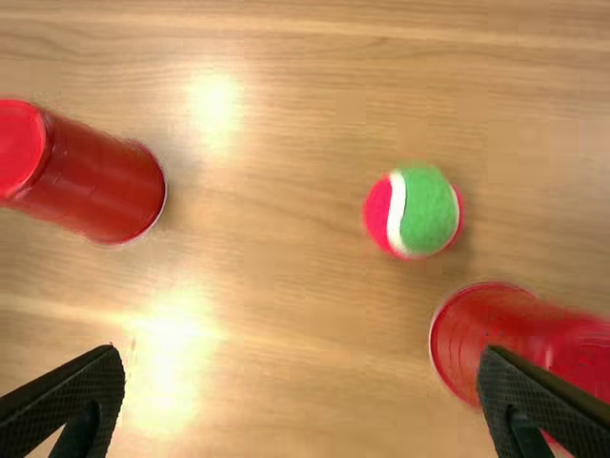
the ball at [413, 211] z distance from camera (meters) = 0.234
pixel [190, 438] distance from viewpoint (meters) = 0.290
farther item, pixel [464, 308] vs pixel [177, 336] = pixel [177, 336]
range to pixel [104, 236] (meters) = 0.301
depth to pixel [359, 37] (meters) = 0.321
